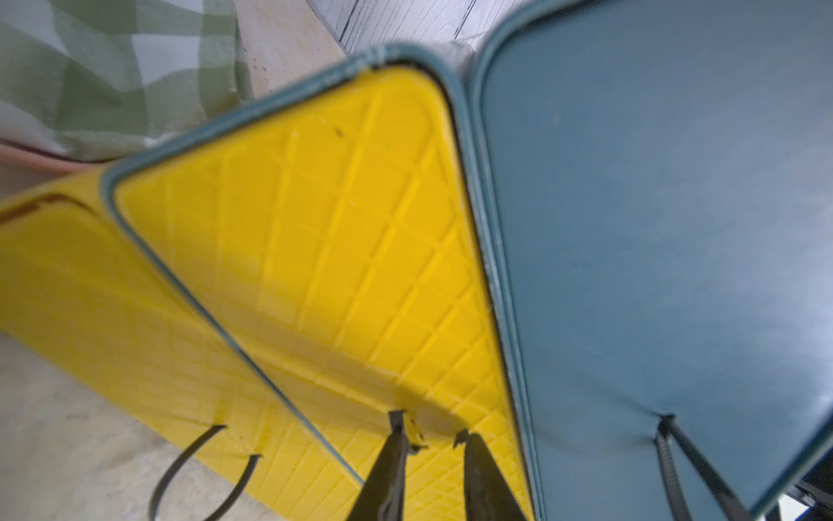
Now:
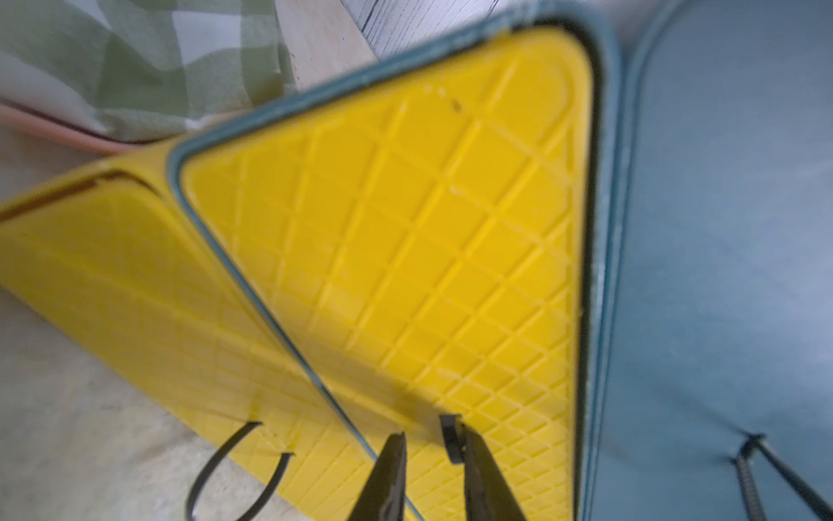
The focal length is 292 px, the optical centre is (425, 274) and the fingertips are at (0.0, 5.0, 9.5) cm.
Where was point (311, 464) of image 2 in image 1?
[279, 465]
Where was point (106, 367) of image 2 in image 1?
[71, 378]
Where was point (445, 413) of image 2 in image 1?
[393, 410]
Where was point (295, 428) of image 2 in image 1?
[259, 430]
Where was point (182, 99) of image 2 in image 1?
[142, 118]
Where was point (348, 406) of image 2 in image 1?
[303, 405]
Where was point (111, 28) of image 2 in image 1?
[69, 54]
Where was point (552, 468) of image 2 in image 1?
[501, 458]
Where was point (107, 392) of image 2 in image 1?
[73, 402]
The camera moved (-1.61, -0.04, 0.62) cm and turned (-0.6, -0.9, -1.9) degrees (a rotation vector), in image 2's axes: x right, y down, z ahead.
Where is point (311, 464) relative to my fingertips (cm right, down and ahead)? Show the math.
In image 1: (279, 465)
Lens distortion: small
Without the rotation = (279, 465) rotated by (0.6, 0.9, 1.9) degrees = (280, 454)
Shift in x = 280 - 311 = -31 px
Pixels from centre = 280 - 425 = -145 px
Depth = (focal length · move right - pixels from centre · move ahead) / shift = (292 · (-1.61) - (-145) · 0.62) / (-31) = (-470.12 - (-89.9)) / (-31) = -380.22 / (-31) = 12.3 cm
Right of the camera ≈ -4.9 cm
Down from the camera ≈ 7.5 cm
Offset = (right, down, depth) - fingertips = (-4.9, 7.5, 12.3) - (0.0, 5.0, 9.5) = (-4.9, 2.5, 2.8) cm
Would closing now pinch that exact spot? no
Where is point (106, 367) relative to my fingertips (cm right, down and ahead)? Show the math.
In image 1: (71, 378)
Lens distortion: small
Without the rotation = (71, 378) rotated by (0.6, 0.9, 1.9) degrees = (80, 361)
Shift in x = 80 - 106 = -26 px
Pixels from centre = 80 - 425 = -345 px
Depth = (focal length · move right - pixels from centre · move ahead) / shift = (292 · (-1.61) - (-345) · 0.62) / (-26) = (-470.12 - (-213.9)) / (-26) = -256.22 / (-26) = 9.9 cm
Right of the camera ≈ -10.9 cm
Down from the camera ≈ 2.9 cm
Offset = (right, down, depth) - fingertips = (-10.9, 2.9, 9.9) - (0.0, 5.0, 9.5) = (-10.9, -2.1, 0.4) cm
Would closing now pinch that exact spot? no
